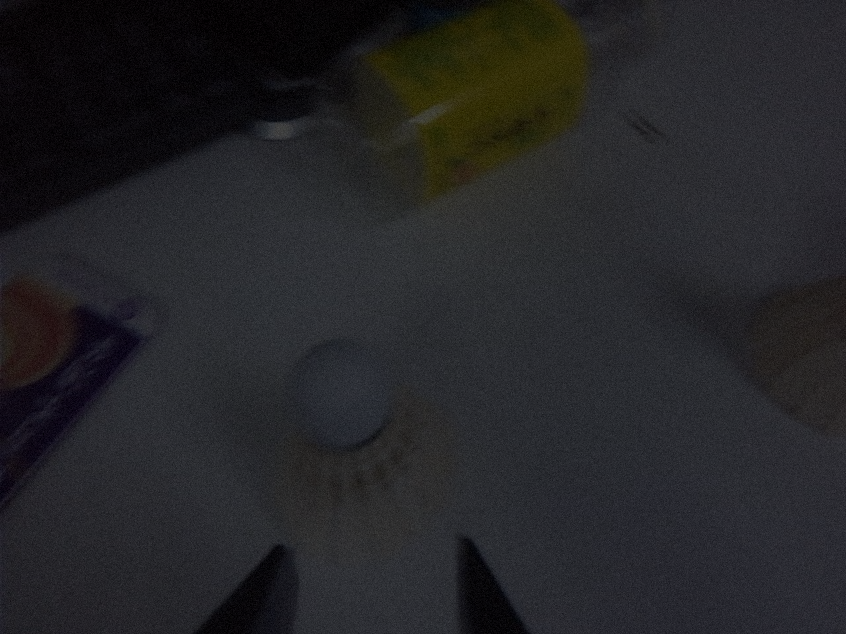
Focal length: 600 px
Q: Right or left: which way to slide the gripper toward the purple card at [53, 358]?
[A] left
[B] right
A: [A] left
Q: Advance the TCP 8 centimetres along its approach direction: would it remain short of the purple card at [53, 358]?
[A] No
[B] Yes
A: [B] Yes
